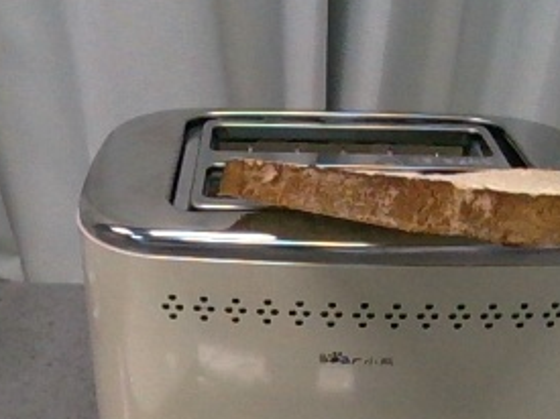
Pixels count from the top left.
Give me the difference in range between the point at column 74, row 350 and the point at column 341, row 330, the first being farther. (in centimetres) Digits only.
Answer: 20.6
Estimate depth: the point at column 100, row 216. (in centimetres) Digits only.
Answer: 34.1
The point at column 341, row 330 is how far from the point at column 273, row 202? (in centimetres) Digits only.
Answer: 6.6
Estimate the distance from the camera to the point at column 277, row 200. (in centimetres) Digits only.
Answer: 31.3
In the actual world, the point at column 100, row 216 is how far from the point at column 330, row 261? (in centimetres) Digits only.
Answer: 9.9
What's the range from the camera to the point at column 273, row 202? (in centimetres) Digits only.
Answer: 31.6
Give me the range from the camera to the point at column 330, row 261. (in centimetres) Digits only.
Answer: 32.8
How far away from the viewer does the point at column 298, row 60 sit? (in centimetres) Digits only.
Answer: 57.7
